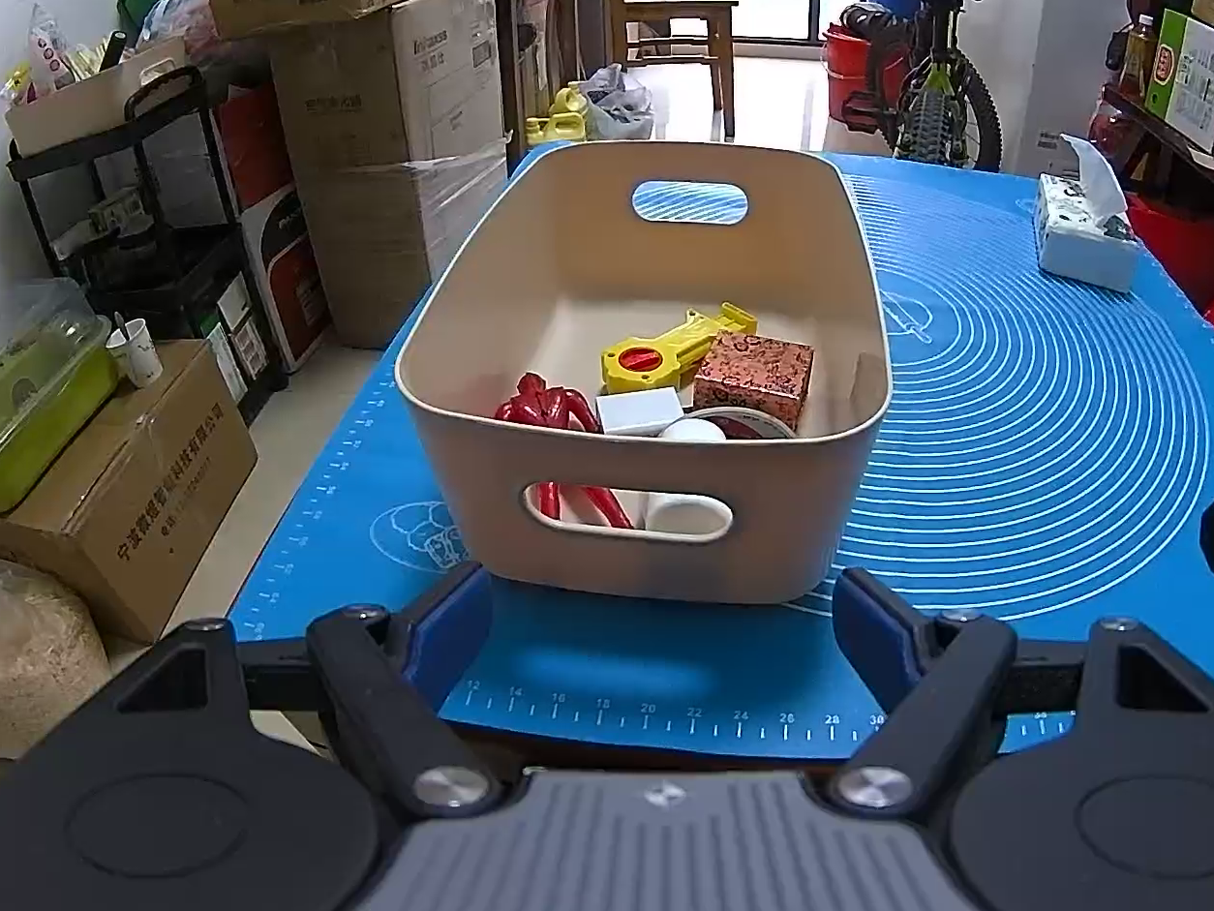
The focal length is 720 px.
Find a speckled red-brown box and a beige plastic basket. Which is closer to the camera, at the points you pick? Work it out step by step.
Speckled red-brown box: at (756, 374), depth ≈ 39.3 cm
Beige plastic basket: at (567, 256), depth ≈ 50.4 cm
Compare the depths: 39.3 < 50.4
Answer: speckled red-brown box
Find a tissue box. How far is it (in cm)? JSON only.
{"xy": [1084, 227], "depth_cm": 54.1}
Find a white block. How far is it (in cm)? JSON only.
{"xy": [638, 410], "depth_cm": 39.3}
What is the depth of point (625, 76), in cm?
196.6
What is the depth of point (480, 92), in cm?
120.0
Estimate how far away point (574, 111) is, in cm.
176.7
